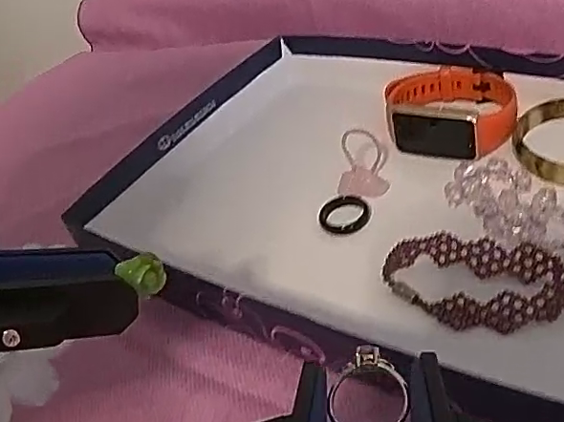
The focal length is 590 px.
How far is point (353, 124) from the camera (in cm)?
31.0
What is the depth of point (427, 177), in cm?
26.6
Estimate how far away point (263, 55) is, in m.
0.348
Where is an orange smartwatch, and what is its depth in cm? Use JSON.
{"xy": [454, 135], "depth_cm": 26.2}
